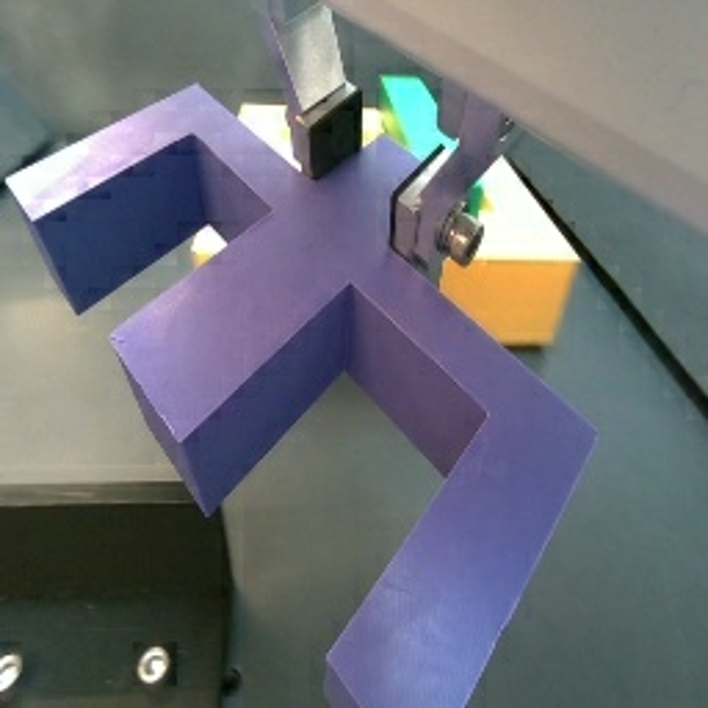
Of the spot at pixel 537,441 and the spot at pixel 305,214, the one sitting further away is the spot at pixel 305,214.
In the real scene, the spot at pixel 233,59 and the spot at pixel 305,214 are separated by 16.4 in, point to point.
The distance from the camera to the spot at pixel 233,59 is 18.5 in.
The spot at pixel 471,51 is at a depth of 2.9 in.
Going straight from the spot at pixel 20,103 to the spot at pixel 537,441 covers 23.0 in.
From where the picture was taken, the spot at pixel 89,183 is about 5.1 in away.
